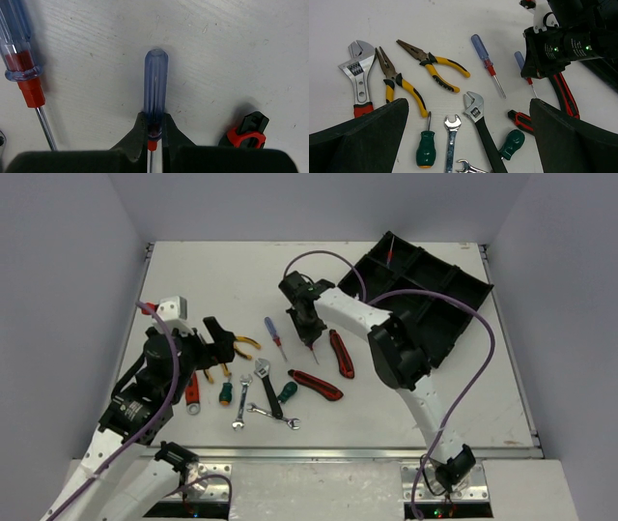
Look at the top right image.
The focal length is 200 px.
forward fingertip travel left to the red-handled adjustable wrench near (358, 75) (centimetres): 15.2
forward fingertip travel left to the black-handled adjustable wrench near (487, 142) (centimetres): 6.7
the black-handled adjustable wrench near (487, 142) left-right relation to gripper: right
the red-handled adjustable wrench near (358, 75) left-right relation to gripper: left
